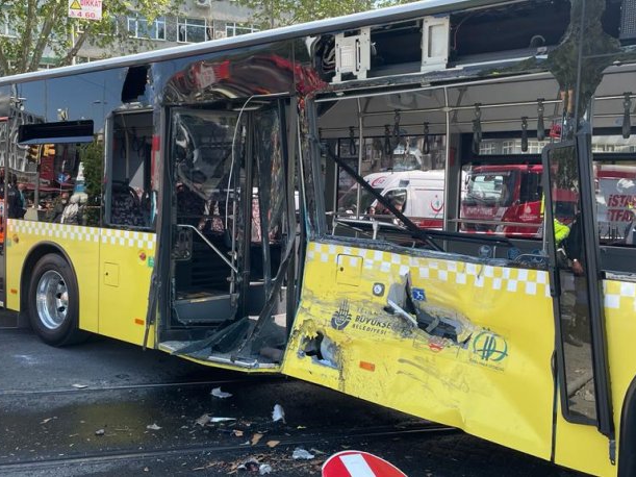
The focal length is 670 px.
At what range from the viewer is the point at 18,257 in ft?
24.1

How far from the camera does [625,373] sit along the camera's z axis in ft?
10.9

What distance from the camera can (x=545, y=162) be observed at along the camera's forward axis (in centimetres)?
345

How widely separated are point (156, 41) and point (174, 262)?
28011 millimetres

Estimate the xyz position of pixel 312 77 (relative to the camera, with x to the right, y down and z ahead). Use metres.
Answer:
(-0.04, -1.10, 4.61)

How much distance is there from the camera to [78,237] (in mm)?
6616

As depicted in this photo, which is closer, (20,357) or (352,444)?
(352,444)

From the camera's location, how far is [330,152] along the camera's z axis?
4975mm

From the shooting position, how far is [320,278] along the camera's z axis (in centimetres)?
473

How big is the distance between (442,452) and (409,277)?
1.30 metres

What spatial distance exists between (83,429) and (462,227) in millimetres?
4771

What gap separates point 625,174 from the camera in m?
6.62

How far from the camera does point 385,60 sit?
4209 millimetres

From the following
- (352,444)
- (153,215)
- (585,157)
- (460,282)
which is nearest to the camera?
(585,157)

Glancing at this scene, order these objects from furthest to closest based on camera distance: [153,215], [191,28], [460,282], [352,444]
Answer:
1. [191,28]
2. [153,215]
3. [352,444]
4. [460,282]

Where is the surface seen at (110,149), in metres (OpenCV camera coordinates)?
(-1.95, -0.84, 6.24)

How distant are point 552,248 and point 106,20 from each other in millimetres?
18064

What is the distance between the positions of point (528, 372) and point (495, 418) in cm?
34

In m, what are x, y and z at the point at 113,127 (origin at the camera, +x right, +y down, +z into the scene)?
(-1.91, -1.04, 6.21)

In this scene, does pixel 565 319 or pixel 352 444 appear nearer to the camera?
pixel 565 319

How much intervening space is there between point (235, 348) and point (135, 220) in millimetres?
1501

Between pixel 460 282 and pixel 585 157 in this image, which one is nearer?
pixel 585 157

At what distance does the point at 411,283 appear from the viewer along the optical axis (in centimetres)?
419
